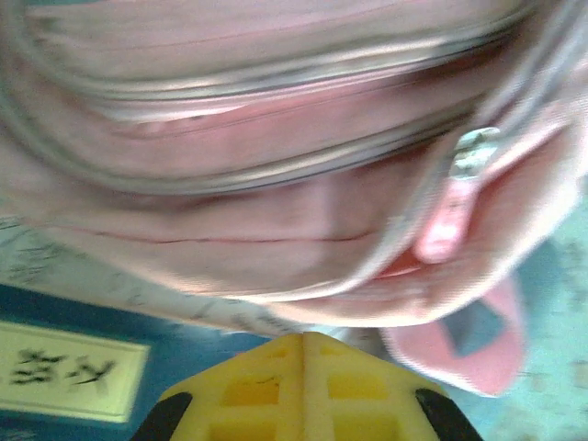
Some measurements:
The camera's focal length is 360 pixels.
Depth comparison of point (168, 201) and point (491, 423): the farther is point (491, 423).
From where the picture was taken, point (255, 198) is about 13.1 cm away.
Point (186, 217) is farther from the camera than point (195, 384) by 6.1 cm.
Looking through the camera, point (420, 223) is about 12.4 cm away.
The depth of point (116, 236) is 12.6 cm.
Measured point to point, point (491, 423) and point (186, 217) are 20.3 cm apart.
